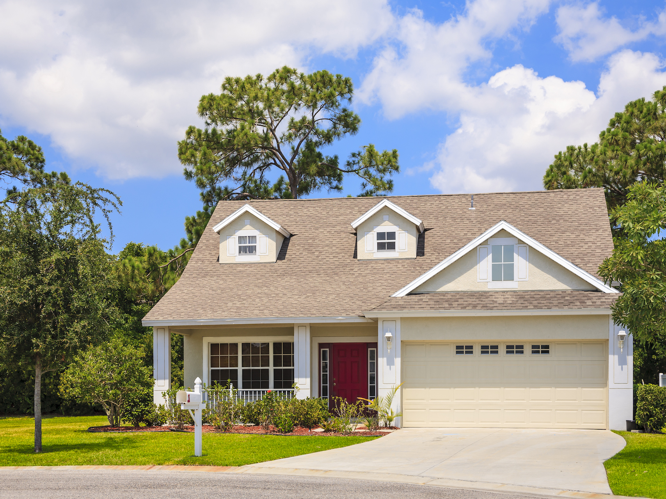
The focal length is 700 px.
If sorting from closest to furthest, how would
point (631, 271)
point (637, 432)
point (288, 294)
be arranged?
point (631, 271) < point (637, 432) < point (288, 294)

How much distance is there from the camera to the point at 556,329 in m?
17.8

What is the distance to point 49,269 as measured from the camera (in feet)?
46.7

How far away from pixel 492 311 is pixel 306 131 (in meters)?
20.0

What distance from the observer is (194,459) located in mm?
12507

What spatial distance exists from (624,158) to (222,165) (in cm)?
1847

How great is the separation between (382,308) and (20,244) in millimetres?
8732

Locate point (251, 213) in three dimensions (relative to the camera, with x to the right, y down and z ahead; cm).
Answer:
(-260, -116, 2249)

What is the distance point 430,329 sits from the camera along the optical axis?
18233 mm

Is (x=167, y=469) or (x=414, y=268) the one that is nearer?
(x=167, y=469)

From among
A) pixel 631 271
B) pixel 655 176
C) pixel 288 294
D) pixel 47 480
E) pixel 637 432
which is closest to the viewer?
pixel 47 480

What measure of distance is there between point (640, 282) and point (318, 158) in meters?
24.2

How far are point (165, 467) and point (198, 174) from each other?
23.0 metres

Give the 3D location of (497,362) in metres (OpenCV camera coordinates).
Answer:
(4.23, 2.91, 18.23)

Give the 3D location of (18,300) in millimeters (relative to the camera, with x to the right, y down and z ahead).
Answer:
(-6137, 1000, 13624)

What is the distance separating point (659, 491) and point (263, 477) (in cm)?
568

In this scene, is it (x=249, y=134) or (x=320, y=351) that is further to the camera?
(x=249, y=134)

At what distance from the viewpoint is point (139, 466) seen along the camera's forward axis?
1209 centimetres

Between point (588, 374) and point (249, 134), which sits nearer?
point (588, 374)

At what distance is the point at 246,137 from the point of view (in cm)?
3325

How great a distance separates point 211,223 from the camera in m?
24.4

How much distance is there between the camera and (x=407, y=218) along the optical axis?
21.6 m

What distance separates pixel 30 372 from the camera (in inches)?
994
